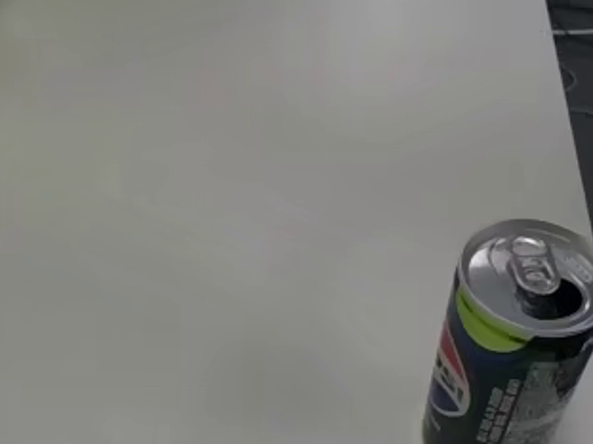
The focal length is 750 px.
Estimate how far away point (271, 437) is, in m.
0.32
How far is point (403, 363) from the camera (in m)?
0.35
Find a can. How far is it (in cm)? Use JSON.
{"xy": [519, 319], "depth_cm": 23.2}
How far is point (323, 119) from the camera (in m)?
0.47
